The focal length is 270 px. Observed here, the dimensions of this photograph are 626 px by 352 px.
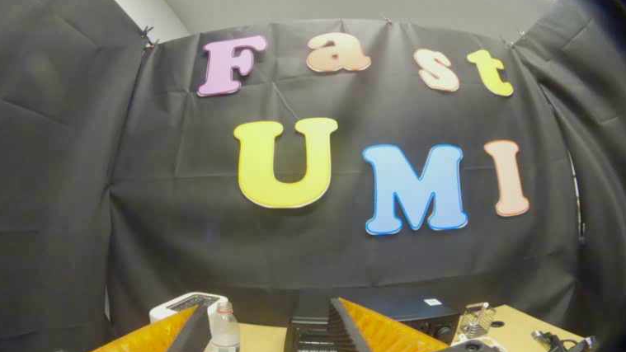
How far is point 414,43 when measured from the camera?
3.284 ft

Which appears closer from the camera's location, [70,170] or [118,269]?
[70,170]

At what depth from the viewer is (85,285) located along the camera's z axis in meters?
0.544

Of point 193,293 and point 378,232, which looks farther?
point 378,232

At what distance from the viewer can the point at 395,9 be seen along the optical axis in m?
1.882

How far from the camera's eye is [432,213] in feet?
2.655

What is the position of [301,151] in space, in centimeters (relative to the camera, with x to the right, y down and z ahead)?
(-3.7, -9.4, 88.2)

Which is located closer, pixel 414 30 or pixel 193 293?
pixel 193 293

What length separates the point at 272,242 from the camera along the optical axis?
79.8cm

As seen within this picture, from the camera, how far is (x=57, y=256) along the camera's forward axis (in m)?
0.468

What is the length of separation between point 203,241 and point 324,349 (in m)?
0.567

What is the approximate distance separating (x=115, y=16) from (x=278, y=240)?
1356 millimetres

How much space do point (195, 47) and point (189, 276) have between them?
1136 mm

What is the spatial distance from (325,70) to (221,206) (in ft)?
2.304

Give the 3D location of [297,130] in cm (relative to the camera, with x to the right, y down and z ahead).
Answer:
(-5.0, -17.7, 89.7)

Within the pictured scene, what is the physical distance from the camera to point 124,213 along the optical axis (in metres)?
0.791

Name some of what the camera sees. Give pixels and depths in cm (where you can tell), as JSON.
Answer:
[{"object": "white appliance", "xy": [187, 303]}, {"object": "bottle", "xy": [227, 348], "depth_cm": 40.3}]

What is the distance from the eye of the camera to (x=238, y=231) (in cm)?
80.6
